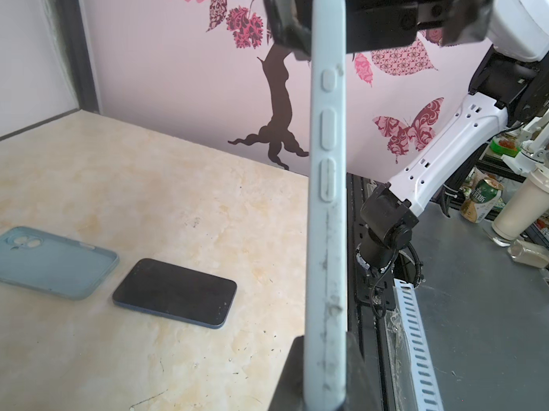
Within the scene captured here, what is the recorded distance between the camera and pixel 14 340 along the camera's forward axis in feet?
1.14

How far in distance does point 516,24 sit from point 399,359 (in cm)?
42.4

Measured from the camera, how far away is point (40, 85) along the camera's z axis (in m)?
0.71

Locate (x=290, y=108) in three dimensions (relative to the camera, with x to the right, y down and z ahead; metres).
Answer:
(0.049, -0.241, 0.697)

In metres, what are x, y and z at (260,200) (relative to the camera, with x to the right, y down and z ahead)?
(-0.024, -0.012, 0.601)

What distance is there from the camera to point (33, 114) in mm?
703

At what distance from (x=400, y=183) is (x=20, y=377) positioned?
1.643ft

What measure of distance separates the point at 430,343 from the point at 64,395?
461mm

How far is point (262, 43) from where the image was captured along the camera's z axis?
633mm

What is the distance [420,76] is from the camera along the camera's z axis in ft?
1.89

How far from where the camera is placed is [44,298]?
386mm

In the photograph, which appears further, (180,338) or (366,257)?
(366,257)

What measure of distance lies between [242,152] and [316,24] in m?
0.74

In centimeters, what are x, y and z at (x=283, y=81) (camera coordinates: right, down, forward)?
(2.8, -29.2, 66.6)

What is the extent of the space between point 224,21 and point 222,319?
1.954 feet

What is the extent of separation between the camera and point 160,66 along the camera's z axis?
724 mm

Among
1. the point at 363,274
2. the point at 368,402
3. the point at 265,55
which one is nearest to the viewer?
the point at 368,402

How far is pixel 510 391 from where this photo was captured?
345mm

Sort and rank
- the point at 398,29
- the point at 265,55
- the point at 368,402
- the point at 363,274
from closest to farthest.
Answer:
the point at 368,402, the point at 398,29, the point at 363,274, the point at 265,55

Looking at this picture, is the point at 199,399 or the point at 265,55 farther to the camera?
the point at 265,55

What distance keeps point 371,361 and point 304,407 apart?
366mm

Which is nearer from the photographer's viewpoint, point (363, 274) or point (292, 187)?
point (363, 274)

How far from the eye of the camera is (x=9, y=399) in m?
0.31
